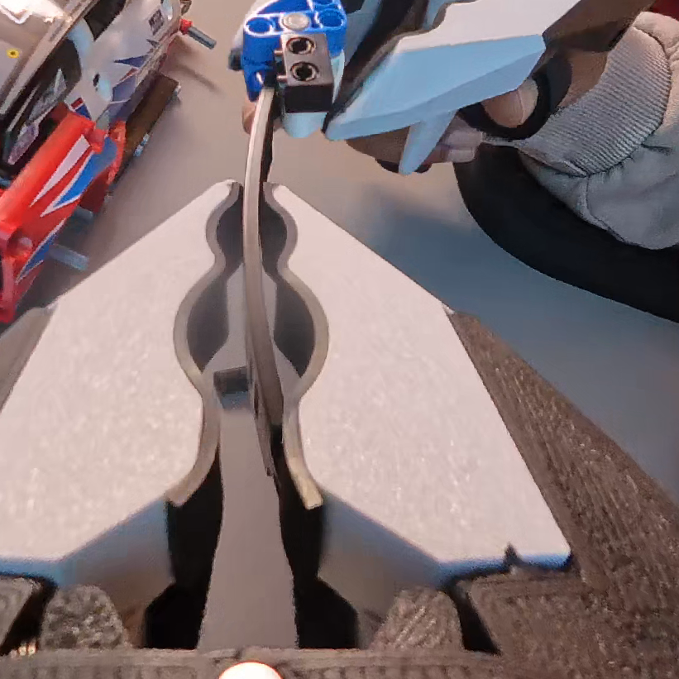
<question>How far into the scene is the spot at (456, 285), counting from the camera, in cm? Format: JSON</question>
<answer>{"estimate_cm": 30.6}</answer>
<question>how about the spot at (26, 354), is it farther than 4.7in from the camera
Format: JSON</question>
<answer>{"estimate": false}</answer>
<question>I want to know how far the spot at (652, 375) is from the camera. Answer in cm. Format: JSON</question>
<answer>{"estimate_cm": 34.2}</answer>
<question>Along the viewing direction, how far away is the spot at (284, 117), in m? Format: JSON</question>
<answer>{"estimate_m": 0.140}</answer>
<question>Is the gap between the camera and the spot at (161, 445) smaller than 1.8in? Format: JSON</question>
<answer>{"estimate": false}</answer>
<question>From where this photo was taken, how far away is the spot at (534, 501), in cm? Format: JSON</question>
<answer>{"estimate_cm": 7.6}</answer>
